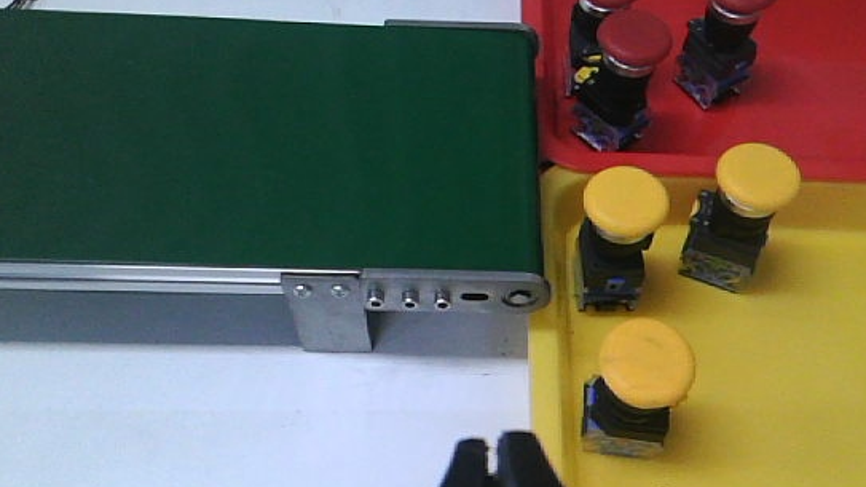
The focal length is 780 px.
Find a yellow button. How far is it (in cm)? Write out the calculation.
Location: (648, 364)
Edges: (600, 363), (694, 363)
Span in pixels = 694 - 600 = 94 px
Real span ~ 3.6 cm
Distance = focal length * real span / span in pixels = 780 * 3.6 / 94 = 29.9 cm
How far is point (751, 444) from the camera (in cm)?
36.7
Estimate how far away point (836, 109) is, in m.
0.48
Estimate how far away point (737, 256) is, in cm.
38.5
